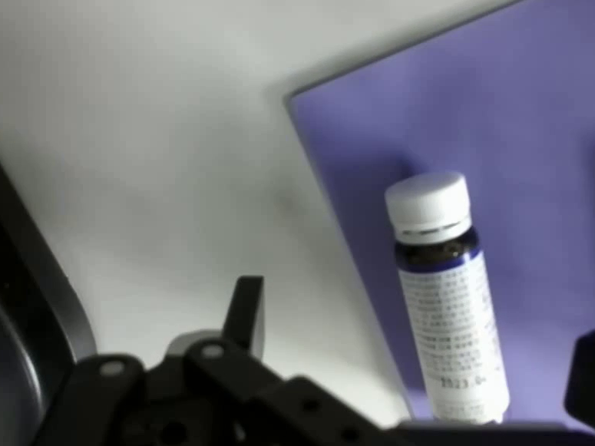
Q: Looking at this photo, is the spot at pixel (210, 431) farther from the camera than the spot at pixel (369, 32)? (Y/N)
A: N.
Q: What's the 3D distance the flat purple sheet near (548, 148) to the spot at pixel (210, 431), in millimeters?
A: roughly 117 mm
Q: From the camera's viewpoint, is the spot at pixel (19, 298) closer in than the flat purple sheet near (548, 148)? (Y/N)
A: N.
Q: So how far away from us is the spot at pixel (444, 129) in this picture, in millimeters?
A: I'd estimate 158 mm.
